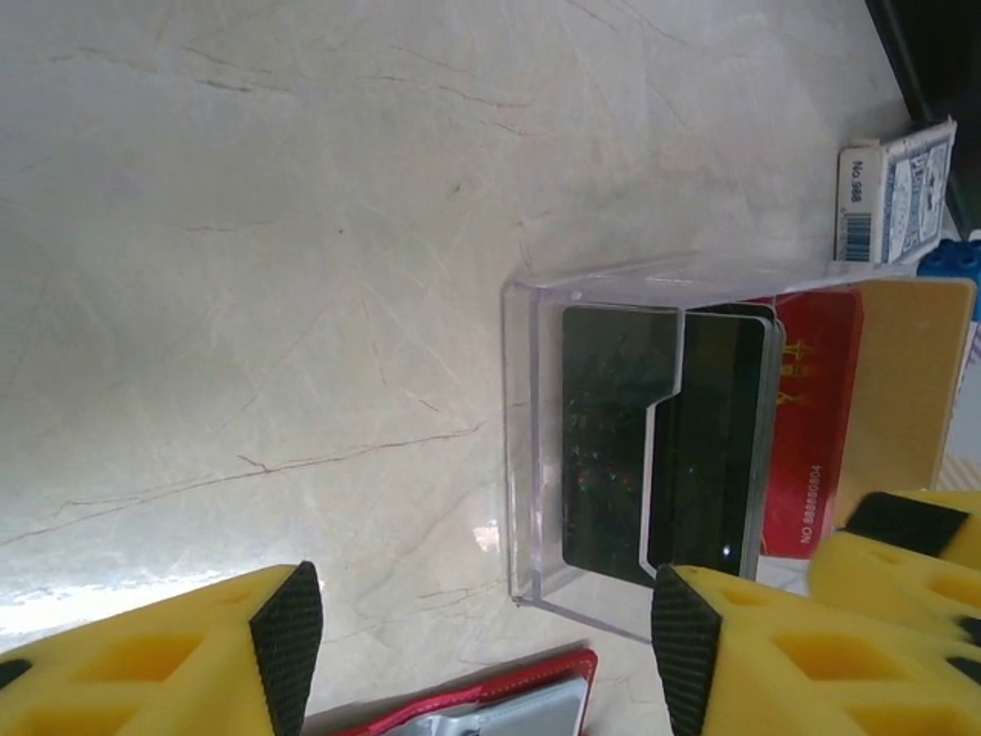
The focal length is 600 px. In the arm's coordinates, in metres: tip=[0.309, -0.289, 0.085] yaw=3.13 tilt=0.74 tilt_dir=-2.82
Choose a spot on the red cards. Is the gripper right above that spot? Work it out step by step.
Red cards: at (813, 416)
Going straight down, the gripper lands at: (301, 472)
Error right in the picture ≈ 0.130 m
Error up in the picture ≈ 0.002 m
Picture right, in the arm's axes = (cos(yaw), sin(yaw)) = (cos(3.13), sin(3.13)) = (-1.000, 0.012)
Picture up, in the arm's axes = (-sin(yaw), cos(yaw)) = (-0.012, -1.000)
Move = error right * picture right + error up * picture up = 0.130 * (-1.000, 0.012) + 0.002 * (-0.012, -1.000) = (-0.130, 0.000) m
New position = tip + move = (0.309, -0.289) + (-0.130, 0.000) = (0.179, -0.289) m
Length of the move = sqrt((-0.130)^2 + 0.000^2) = 0.130 m
Lined up (within 0.02 m)? 0.130 >= 0.02, so no
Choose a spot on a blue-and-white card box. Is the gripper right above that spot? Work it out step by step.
Blue-and-white card box: at (892, 190)
Going straight down, the gripper lands at: (301, 472)
Error right in the picture ≈ 0.279 m
Error up in the picture ≈ 0.072 m
Picture right, in the arm's axes = (cos(yaw), sin(yaw)) = (cos(3.13), sin(3.13)) = (-1.000, 0.012)
Picture up, in the arm's axes = (-sin(yaw), cos(yaw)) = (-0.012, -1.000)
Move = error right * picture right + error up * picture up = 0.279 * (-1.000, 0.012) + 0.072 * (-0.012, -1.000) = (-0.280, -0.069) m
New position = tip + move = (0.309, -0.289) + (-0.280, -0.069) = (0.029, -0.358) m
Length of the move = sqrt((-0.280)^2 + (-0.069)^2) = 0.288 m
Lined up (within 0.02 m)? 0.288 >= 0.02, so no
